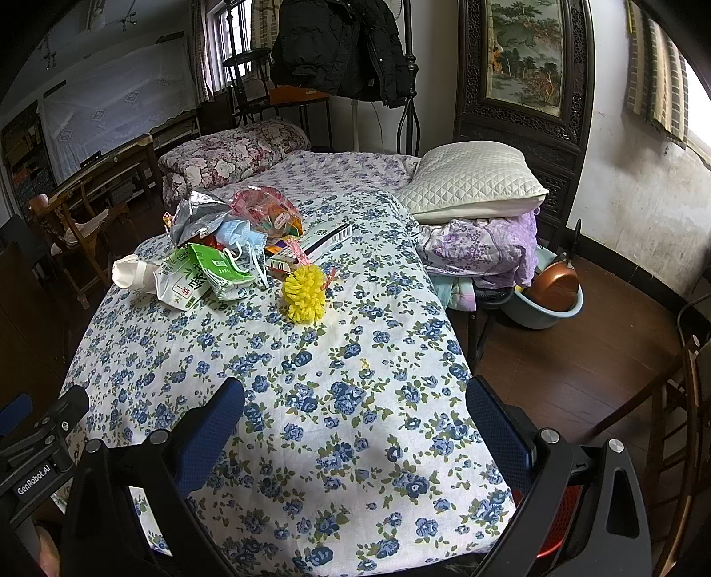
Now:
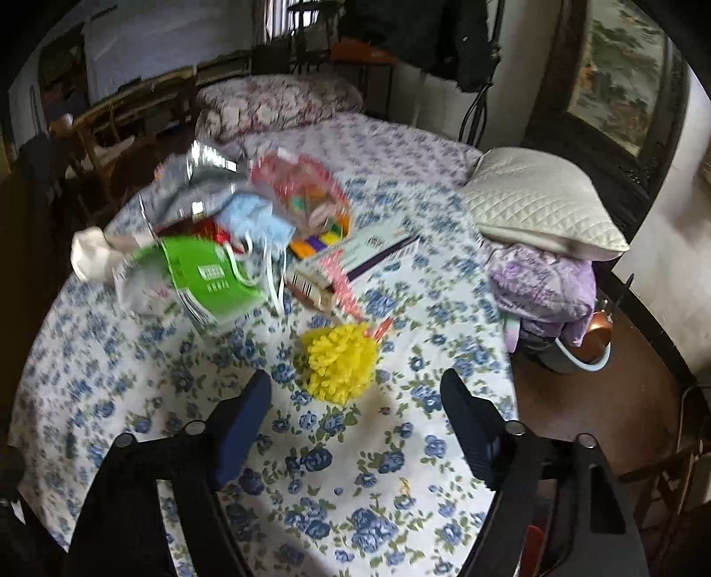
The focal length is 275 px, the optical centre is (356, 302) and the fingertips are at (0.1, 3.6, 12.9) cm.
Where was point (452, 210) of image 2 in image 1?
[379, 203]
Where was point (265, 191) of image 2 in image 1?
[243, 215]
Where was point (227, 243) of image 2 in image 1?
[225, 248]
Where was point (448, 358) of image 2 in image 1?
[382, 287]
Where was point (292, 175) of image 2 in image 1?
[258, 202]
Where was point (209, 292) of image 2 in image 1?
[220, 273]
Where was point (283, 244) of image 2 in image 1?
[261, 246]
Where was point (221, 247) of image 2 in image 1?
[222, 251]
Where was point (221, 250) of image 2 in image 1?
[222, 252]
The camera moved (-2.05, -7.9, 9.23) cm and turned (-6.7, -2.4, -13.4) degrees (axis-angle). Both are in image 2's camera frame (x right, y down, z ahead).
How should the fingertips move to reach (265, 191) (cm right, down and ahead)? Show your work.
Same point in image 1: (243, 215)
Lens distortion: too large to triangulate
Estimated depth ≈ 18.4 cm
Right of the camera ≈ -6.8 cm
Down from the camera ≈ -8.3 cm
Offset = (right, down, depth) − fingertips = (-6.8, -8.3, 18.4) − (0.1, 3.6, 12.9) = (-6.9, -11.9, 5.5) cm
Would the fingertips close on that exact spot? no
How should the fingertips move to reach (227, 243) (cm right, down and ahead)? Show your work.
Same point in image 1: (225, 248)
Lens distortion: too large to triangulate
Estimated depth ≈ 17.5 cm
Right of the camera ≈ -9.1 cm
Down from the camera ≈ -4.2 cm
Offset = (right, down, depth) − fingertips = (-9.1, -4.2, 17.5) − (0.1, 3.6, 12.9) = (-9.2, -7.8, 4.6) cm
Would the fingertips close on that exact spot? no
